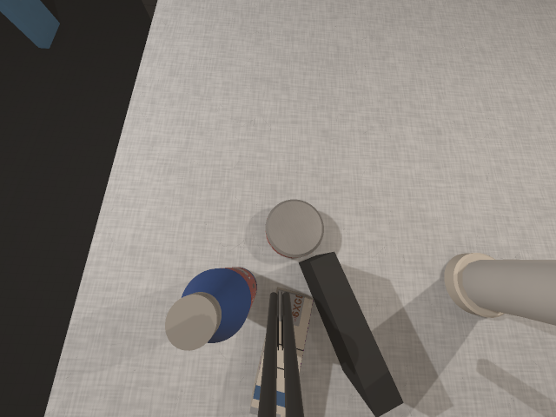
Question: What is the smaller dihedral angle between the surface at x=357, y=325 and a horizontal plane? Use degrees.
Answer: 0

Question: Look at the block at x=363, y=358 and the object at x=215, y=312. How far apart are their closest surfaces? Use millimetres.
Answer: 68

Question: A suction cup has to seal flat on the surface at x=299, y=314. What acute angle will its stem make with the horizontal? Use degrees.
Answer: 90

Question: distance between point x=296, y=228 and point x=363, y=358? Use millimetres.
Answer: 161

